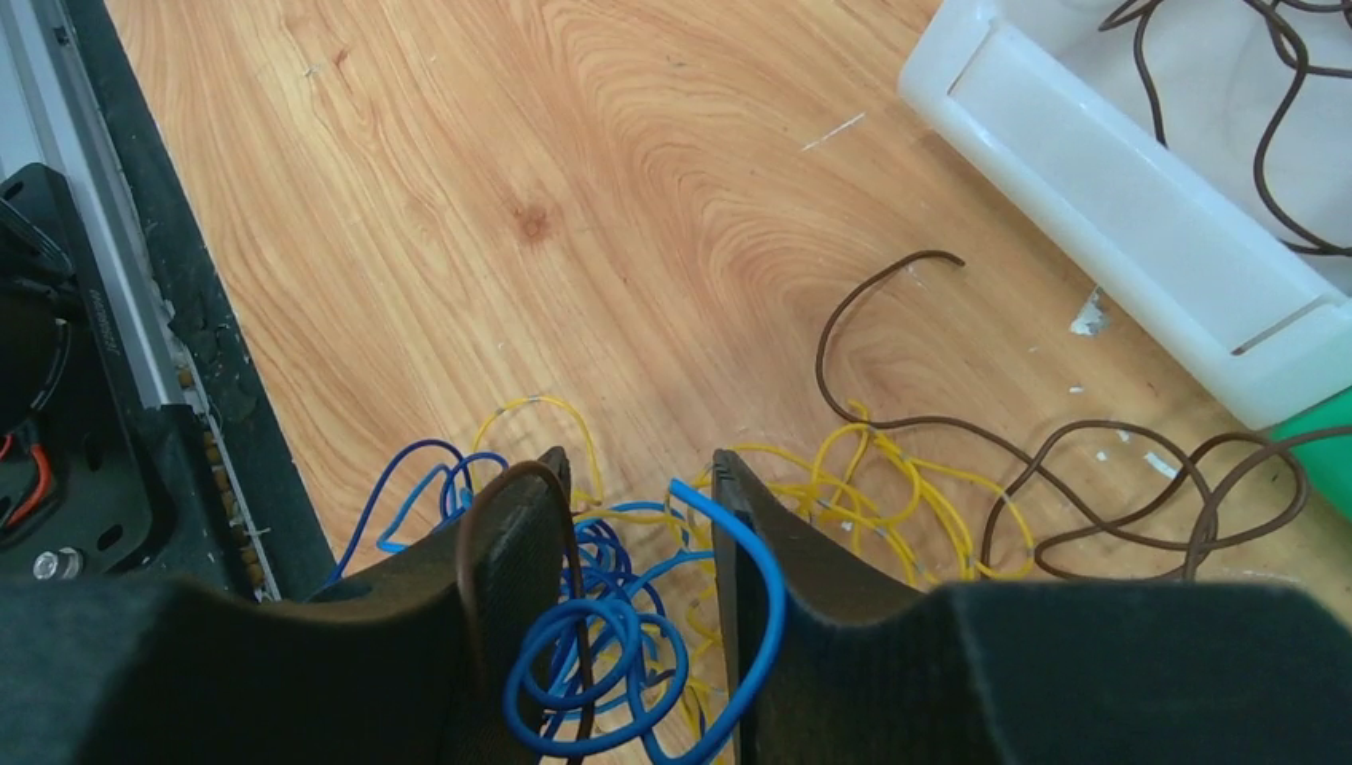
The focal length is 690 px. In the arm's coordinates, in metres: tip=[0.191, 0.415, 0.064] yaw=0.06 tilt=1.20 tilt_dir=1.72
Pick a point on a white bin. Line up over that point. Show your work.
White bin: at (1021, 80)
Where the gripper would land: (692, 503)
Gap right in the image ~ 0.092 m
Gap up in the image ~ 0.091 m
Image right, in the arm's axes = (cos(yaw), sin(yaw)) = (cos(0.06), sin(0.06)) = (0.998, 0.060)
Image up, in the arm's axes = (-sin(yaw), cos(yaw)) = (-0.060, 0.998)
Move = gap right * image right + gap up * image up = 0.092 * (0.998, 0.060) + 0.091 * (-0.060, 0.998) = (0.086, 0.096) m
Target = tip + move = (0.191, 0.415) + (0.086, 0.096) = (0.277, 0.511) m
Distance to move = sqrt(0.086**2 + 0.096**2) = 0.129 m
Lined up to begin with (within 0.02 m)? 0.129 >= 0.02, so no
